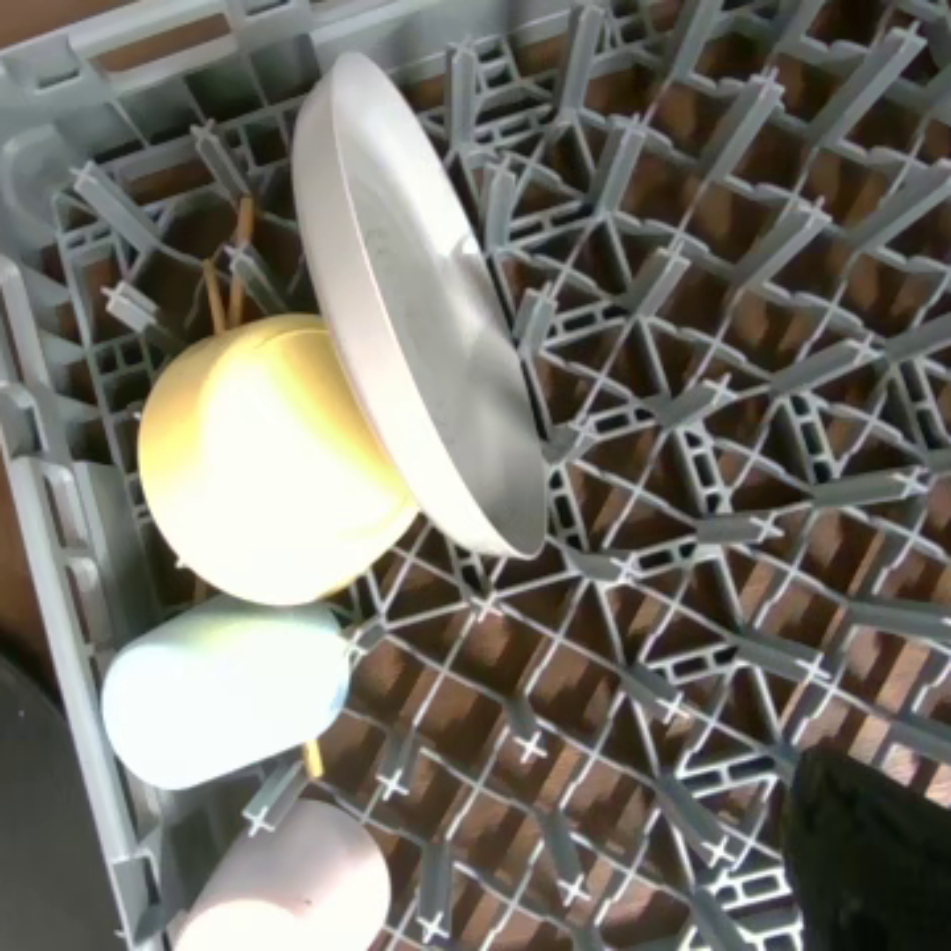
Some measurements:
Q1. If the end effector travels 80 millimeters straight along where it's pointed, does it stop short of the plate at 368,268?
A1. yep

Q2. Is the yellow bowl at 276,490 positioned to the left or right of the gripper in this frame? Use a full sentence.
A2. From the hand's current position, the yellow bowl is to the left.

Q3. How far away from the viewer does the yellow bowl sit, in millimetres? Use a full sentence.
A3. The estimated depth of the yellow bowl from the camera is 315 millimeters.

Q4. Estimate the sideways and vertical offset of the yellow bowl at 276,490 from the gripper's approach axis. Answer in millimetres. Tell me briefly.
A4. The gripper should go 36 millimeters left and 65 millimeters down.

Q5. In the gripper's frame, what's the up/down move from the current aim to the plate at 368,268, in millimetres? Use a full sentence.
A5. Looking through the wrist camera, the vertical separation between the gripper's forward line and the plate at 368,268 is 26 millimeters up.

